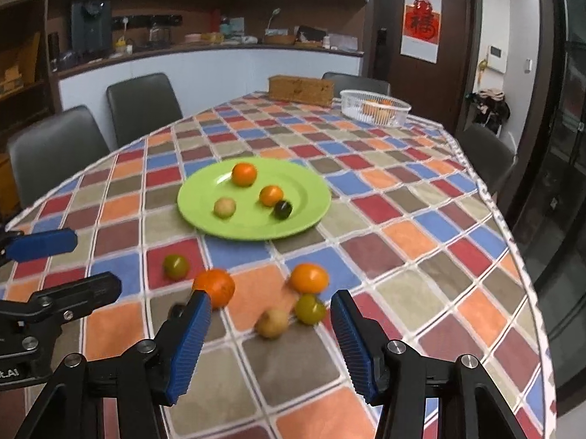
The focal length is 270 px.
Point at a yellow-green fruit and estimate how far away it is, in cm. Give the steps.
Pixel: (309, 308)
Endpoints: (298, 321), (320, 299)
Apparent size = √((320 − 298)² + (321 − 299)²) = 31 px
Actual size ≈ 2.7 cm
Depth = focal length × actual size / apparent size = 270 × 2.7 / 31 = 23.5 cm
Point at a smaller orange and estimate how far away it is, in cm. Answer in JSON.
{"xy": [309, 277], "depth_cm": 24.8}
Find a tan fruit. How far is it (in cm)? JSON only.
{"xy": [272, 323], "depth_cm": 20.9}
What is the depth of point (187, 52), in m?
1.24
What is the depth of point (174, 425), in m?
0.15
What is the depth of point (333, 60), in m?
1.65
